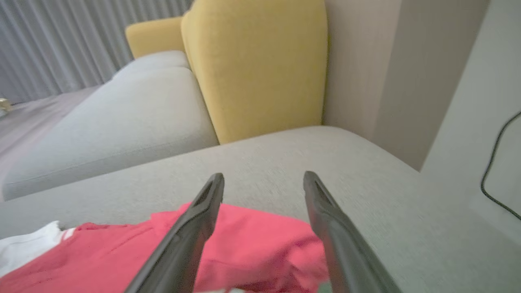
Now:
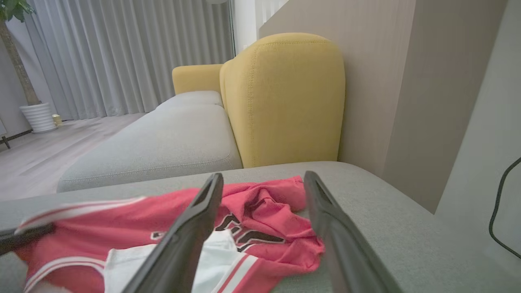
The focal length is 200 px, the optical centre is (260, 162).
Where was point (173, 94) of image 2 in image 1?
[132, 59]
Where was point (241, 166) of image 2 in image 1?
[216, 140]
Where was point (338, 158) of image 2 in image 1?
[322, 118]
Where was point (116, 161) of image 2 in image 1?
[65, 152]
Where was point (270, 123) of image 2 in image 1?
[242, 87]
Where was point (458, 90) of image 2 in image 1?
[458, 31]
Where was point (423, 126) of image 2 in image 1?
[417, 77]
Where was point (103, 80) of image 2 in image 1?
[47, 51]
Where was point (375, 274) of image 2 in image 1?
on the gripper
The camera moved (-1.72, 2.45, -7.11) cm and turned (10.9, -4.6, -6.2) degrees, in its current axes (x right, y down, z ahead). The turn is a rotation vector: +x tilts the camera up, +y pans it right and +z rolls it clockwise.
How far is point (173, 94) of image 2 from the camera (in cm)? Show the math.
Match in image 1: (132, 59)
Lens distortion: small
Without the rotation = (132, 59) rotated by (-10.9, 4.6, 6.2) degrees = (171, 96)
Shift in x = 171 - 173 = -2 px, too small to triangulate
Estimated depth ≈ 347.5 cm
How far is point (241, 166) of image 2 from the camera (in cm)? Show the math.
Match in image 1: (216, 140)
Lens distortion: small
Without the rotation = (216, 140) rotated by (-10.9, 4.6, 6.2) degrees = (233, 174)
Shift in x = 233 - 241 = -8 px, too small to triangulate
Estimated depth ≈ 69.6 cm
